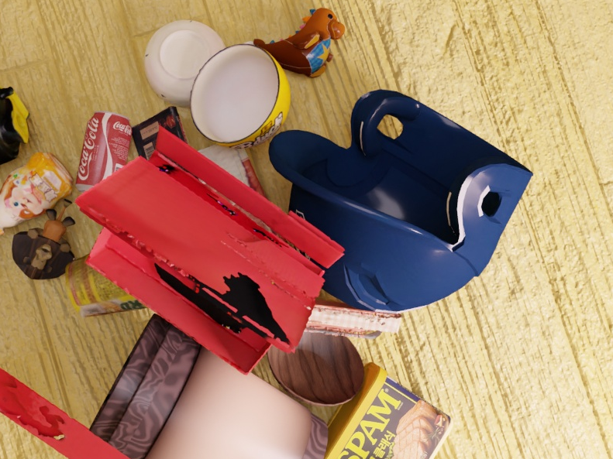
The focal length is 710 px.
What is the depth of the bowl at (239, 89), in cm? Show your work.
Edge pixels: (240, 43), (239, 147)
Actual size ~ 12.0 cm
Size in pixels = sqrt((240 - 239)**2 + (147 - 43)**2) = 104 px
Depth = focal length * actual size / size in pixels = 710 * 12.0 / 104 = 81.9 cm
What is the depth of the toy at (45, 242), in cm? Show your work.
Edge pixels: (47, 209), (47, 279)
Actual size ~ 8.3 cm
Size in pixels = 279 - 209 = 70 px
Depth = focal length * actual size / size in pixels = 710 * 8.3 / 70 = 84.2 cm
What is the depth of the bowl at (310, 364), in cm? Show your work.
Edge pixels: (269, 366), (364, 366)
Actual size ~ 11.0 cm
Size in pixels = 364 - 269 = 95 px
Depth = focal length * actual size / size in pixels = 710 * 11.0 / 95 = 82.2 cm
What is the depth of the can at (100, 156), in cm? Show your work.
Edge pixels: (98, 111), (82, 192)
Actual size ~ 9.9 cm
Size in pixels = sqrt((98 - 82)**2 + (192 - 111)**2) = 83 px
Depth = focal length * actual size / size in pixels = 710 * 9.9 / 83 = 84.7 cm
